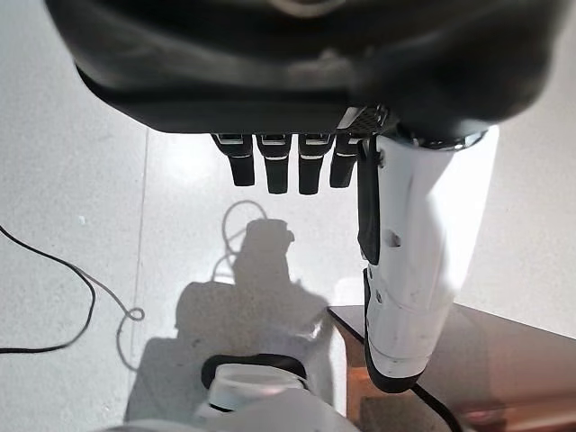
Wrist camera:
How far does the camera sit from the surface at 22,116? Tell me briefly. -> The depth of the surface at 22,116 is 0.577m.
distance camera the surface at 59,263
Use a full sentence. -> Along the camera's viewing axis, the surface at 59,263 is 0.530m out.
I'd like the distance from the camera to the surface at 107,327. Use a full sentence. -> In this image, the depth of the surface at 107,327 is roughly 0.518m.
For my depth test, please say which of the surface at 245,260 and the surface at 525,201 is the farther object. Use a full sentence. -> Ranking the surface at 245,260 and the surface at 525,201 by depth, the farther comes out as the surface at 525,201.
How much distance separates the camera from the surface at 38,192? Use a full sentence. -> From where the picture was taken, the surface at 38,192 is about 0.552m away.
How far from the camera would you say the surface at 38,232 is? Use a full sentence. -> Relative to the camera, the surface at 38,232 sits at a depth of 0.537m.
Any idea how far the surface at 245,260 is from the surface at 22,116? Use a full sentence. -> The vector from the surface at 245,260 to the surface at 22,116 has a length of 0.525m.
